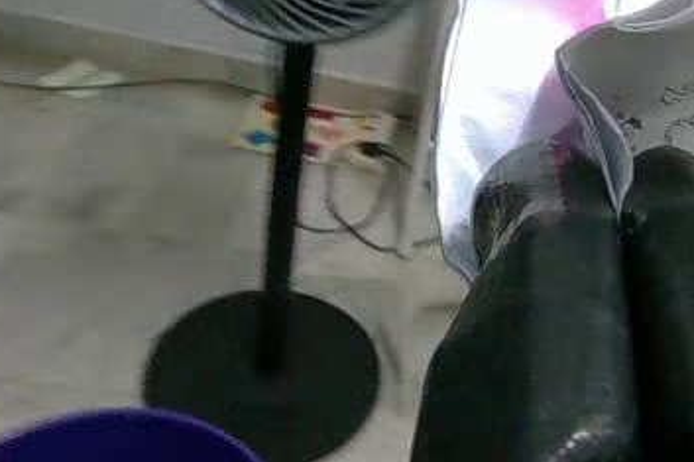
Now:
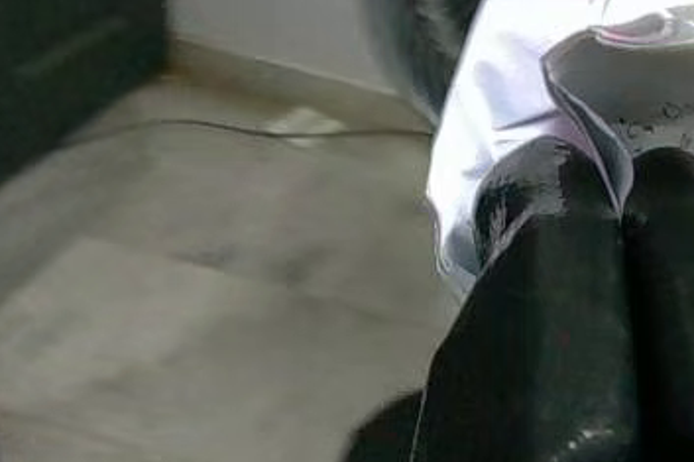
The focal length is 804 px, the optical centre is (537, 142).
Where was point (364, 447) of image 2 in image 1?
[174, 344]
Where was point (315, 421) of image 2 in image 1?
[118, 332]
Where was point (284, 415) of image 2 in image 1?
[85, 331]
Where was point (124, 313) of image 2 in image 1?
out of view
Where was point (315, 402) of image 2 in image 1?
[116, 316]
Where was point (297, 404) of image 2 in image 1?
[98, 319]
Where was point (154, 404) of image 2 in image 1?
out of view
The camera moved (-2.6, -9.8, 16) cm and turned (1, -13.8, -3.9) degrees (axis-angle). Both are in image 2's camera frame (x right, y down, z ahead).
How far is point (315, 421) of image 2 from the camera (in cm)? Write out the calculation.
Match in image 1: (118, 332)
Lens distortion: small
With the camera's turn undone = (118, 332) rotated by (-1, 13.8, 3.9) degrees = (328, 309)
Shift in y = 309 - 421 = -112 px
Pixels from centre = 309 - 142 = 167 px
Depth = (focal length * move down - pixels from centre * move ahead) / shift = (804 * (-9.8) - 167 * 16) / (-112) = (-7879.2 - 2672) / (-112) = -10551.2 / (-112) = 94.2 cm
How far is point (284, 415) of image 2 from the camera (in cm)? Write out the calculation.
Match in image 1: (85, 331)
Lens distortion: small
With the camera's turn undone = (85, 331) rotated by (-1, 13.8, 3.9) degrees = (301, 305)
Shift in y = 305 - 415 = -110 px
Pixels from centre = 305 - 142 = 163 px
Depth = (focal length * move down - pixels from centre * move ahead) / shift = (804 * (-9.8) - 163 * 16) / (-110) = (-7879.2 - 2608) / (-110) = -10487.2 / (-110) = 95.3 cm
